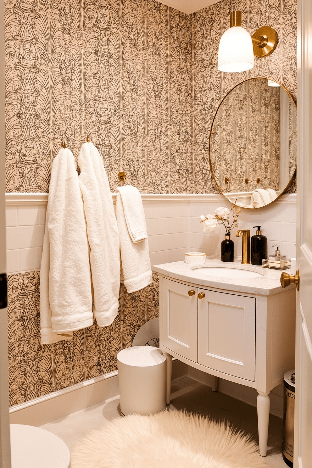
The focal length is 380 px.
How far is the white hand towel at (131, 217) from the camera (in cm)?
218.0
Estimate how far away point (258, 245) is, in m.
2.137
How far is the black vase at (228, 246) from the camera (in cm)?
228.3
